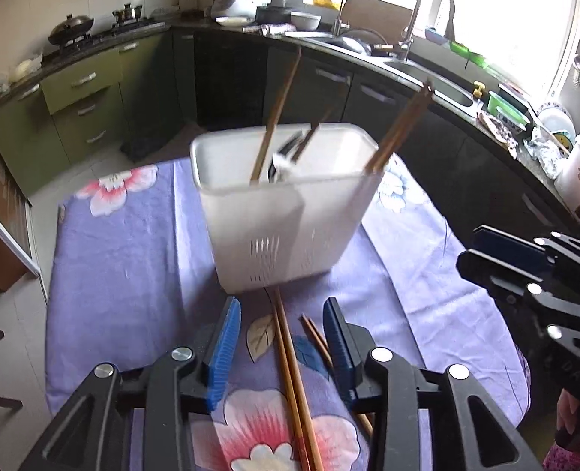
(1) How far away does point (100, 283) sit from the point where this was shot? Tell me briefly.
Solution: Point (100, 283) sits 25.5 cm from the camera.
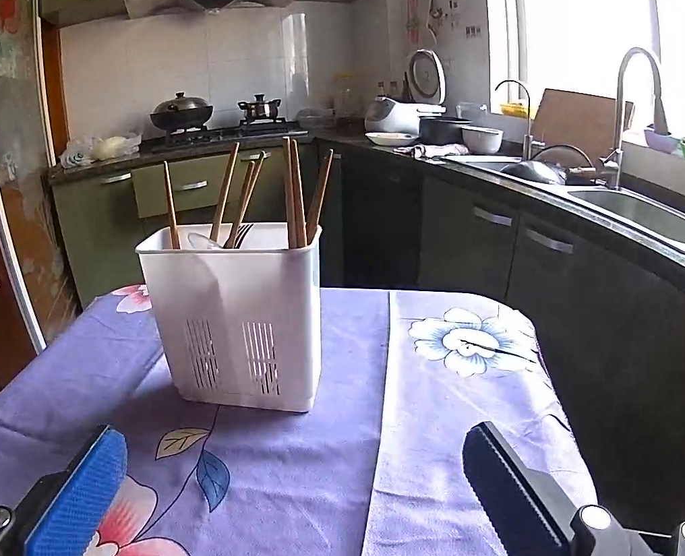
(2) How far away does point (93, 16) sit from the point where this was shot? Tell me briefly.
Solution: Point (93, 16) sits 161.5 cm from the camera.
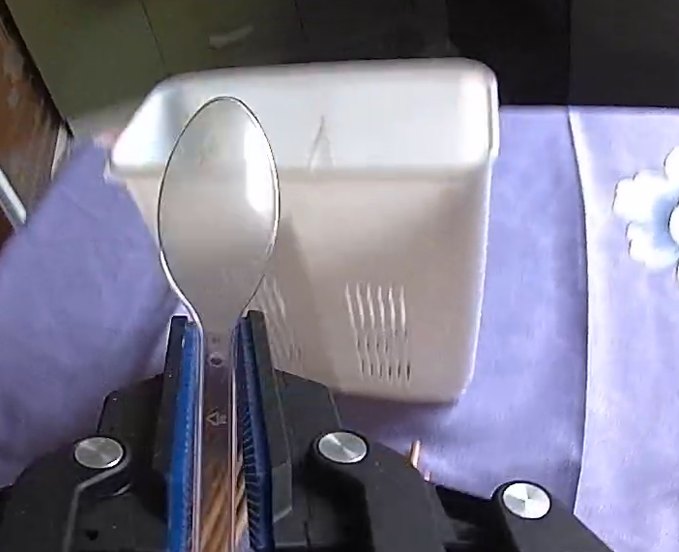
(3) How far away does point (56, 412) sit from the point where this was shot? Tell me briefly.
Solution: Point (56, 412) sits 32.4 cm from the camera.
